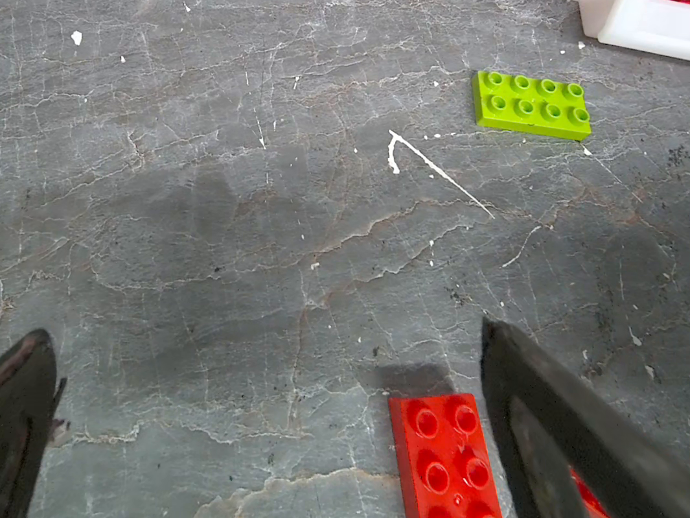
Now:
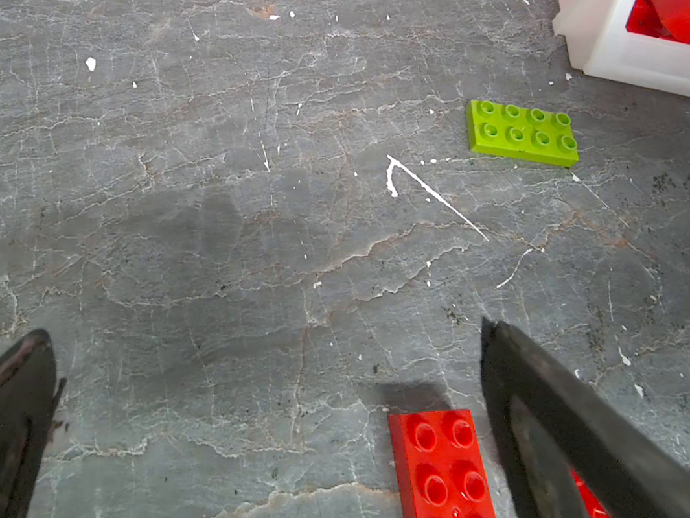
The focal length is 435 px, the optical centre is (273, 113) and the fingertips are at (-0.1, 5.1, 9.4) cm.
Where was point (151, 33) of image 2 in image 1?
[139, 4]
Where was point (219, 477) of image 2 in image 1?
[213, 463]
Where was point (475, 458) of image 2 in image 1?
[478, 444]
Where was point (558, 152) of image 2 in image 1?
[570, 124]
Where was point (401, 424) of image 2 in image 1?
[401, 410]
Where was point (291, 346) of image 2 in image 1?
[287, 329]
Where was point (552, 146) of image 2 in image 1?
[563, 119]
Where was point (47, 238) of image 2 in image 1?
[33, 221]
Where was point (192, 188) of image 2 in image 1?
[184, 167]
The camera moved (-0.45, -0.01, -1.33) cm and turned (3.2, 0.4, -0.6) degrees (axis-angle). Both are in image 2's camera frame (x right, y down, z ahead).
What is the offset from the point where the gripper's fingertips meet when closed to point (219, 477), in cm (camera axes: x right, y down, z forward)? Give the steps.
Match in image 1: (213, 463)
Lens distortion: small
With the camera's turn undone = (213, 463) rotated by (-3.2, -0.4, 0.6) degrees = (203, 505)
Parallax in y = 505 - 477 = 28 px
Pixels from centre = 505 - 113 = 392 px
Depth = (focal length × move down - pixels from centre × move ahead) / parallax = (435 × (-0.01) - 392 × (-1.33)) / 28 = (-4.35 - (-521.36)) / 28 = 517.01 / 28 = 18.5 cm
Right of the camera ≈ -2.3 cm
Down from the camera ≈ 14.5 cm
From the fingertips = (right, down, depth) - fingertips = (-2.3, 14.5, 18.5) - (-0.1, 5.1, 9.4) = (-2.2, 9.4, 9.1) cm
Would the fingertips close on that exact spot? no
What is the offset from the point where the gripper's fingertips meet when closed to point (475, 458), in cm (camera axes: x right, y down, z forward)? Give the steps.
Match in image 1: (478, 444)
Lens distortion: small
With the camera's turn undone = (478, 444) rotated by (-3.2, -0.4, 0.6) degrees = (480, 485)
Parallax in y = 485 - 458 = 27 px
Pixels from centre = 485 - 113 = 372 px
Depth = (focal length × move down - pixels from centre × move ahead) / parallax = (435 × (-0.01) - 372 × (-1.33)) / 27 = (-4.35 - (-494.76)) / 27 = 490.41 / 27 = 18.2 cm
Right of the camera ≈ 8.5 cm
Down from the camera ≈ 13.5 cm
From the fingertips = (right, down, depth) - fingertips = (8.5, 13.5, 18.2) - (-0.1, 5.1, 9.4) = (8.6, 8.4, 8.8) cm
Would the fingertips close on that exact spot? no
